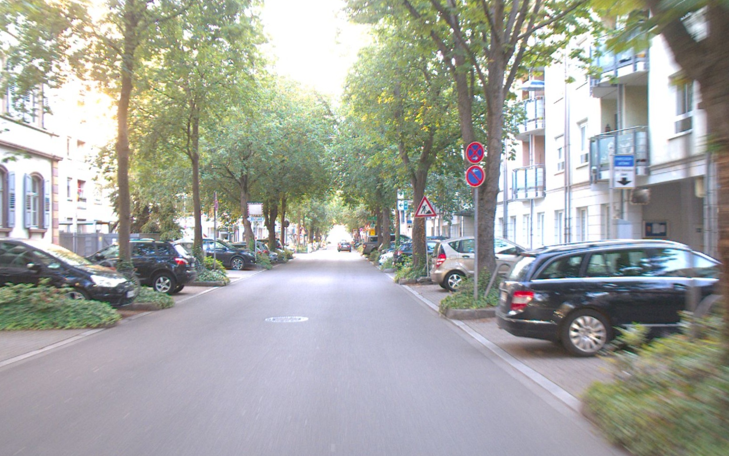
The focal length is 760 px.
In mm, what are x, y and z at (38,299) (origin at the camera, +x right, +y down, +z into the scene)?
(-5991, 1251, 13994)

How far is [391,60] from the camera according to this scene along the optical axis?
74.7 ft

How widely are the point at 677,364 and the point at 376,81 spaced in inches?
739

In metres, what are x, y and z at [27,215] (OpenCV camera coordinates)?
(-11.78, -0.40, 26.63)

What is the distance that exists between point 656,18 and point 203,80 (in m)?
20.0

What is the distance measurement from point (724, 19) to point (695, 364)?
230 cm

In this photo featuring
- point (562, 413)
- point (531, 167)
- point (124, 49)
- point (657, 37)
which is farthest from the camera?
point (531, 167)

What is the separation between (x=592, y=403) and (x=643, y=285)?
12.5 feet

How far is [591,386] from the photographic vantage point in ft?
22.4

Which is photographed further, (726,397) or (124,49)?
(124,49)

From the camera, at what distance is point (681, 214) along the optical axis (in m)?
23.9

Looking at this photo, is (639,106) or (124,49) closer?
(124,49)

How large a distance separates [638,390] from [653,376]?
585 millimetres

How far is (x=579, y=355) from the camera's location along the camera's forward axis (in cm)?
968

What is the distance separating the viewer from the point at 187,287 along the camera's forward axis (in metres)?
24.5

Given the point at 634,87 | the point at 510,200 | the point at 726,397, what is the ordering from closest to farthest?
the point at 726,397 → the point at 634,87 → the point at 510,200

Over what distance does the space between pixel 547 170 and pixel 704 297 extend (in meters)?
27.6

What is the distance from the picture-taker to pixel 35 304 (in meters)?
13.9

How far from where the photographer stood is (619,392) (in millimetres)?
6326

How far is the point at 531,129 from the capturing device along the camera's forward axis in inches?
1369

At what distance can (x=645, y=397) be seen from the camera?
5547 mm

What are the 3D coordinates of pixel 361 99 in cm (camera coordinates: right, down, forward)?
(-9, -394, 2462)

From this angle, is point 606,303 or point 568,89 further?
point 568,89
